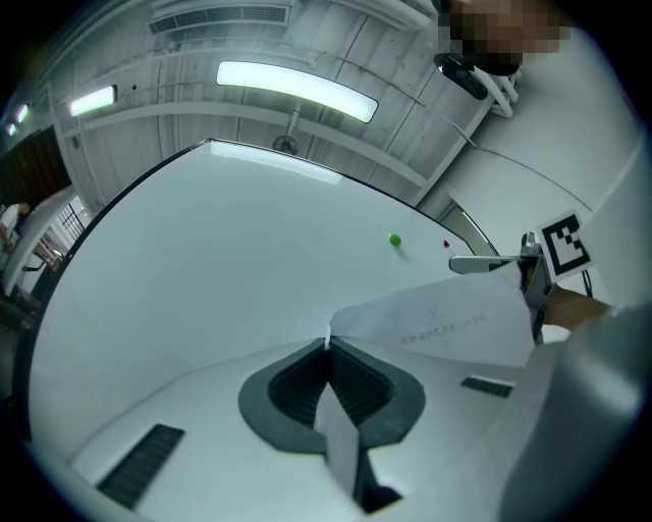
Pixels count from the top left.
i need the depth for the point at 397,135
[A] 63.5 cm [B] 121.5 cm [C] 232.4 cm [D] 33.2 cm
B
Camera-to-point at 281,333 range?
[A] 27.6 cm [B] 13.0 cm
B
Which is nearest the camera out of the point at 370,223 and the point at 308,263?
[A] the point at 370,223 [B] the point at 308,263
B
Depth estimate for the point at 395,138, please.
[A] 264.5 cm [B] 124.1 cm [C] 58.2 cm
B
Depth estimate for the point at 213,258, please.
[A] 3.2 cm [B] 31.4 cm [C] 14.7 cm [D] 6.9 cm
C
The point at 415,186 closer than 70 cm to the lens?
[A] Yes [B] No
B
